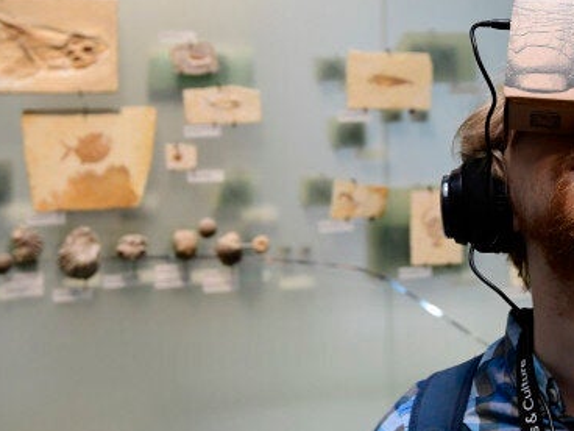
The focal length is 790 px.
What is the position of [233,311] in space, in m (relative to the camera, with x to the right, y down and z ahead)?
(-0.16, 0.29, 2.39)

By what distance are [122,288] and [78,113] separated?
1.70 ft

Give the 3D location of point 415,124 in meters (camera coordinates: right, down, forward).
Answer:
(0.41, -0.29, 2.48)

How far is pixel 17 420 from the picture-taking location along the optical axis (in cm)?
230

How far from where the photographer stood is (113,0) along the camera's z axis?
7.65 ft

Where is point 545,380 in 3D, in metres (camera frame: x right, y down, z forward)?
(0.37, 0.23, 1.09)

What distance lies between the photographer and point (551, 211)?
1018 mm

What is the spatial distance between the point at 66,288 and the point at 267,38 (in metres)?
0.95

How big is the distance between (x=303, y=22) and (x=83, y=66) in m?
0.66

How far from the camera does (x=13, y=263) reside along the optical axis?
2286 millimetres

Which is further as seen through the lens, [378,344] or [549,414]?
[378,344]

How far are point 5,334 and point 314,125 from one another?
3.54 feet

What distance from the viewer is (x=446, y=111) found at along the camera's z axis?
2496 millimetres

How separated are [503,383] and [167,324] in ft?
4.59

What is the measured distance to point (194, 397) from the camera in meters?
2.37

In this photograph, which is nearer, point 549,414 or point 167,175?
point 549,414

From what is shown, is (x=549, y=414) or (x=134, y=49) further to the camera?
(x=134, y=49)

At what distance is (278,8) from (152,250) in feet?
2.71

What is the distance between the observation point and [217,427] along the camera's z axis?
2369 mm

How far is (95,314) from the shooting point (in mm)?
2328

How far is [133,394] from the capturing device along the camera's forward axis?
7.67ft
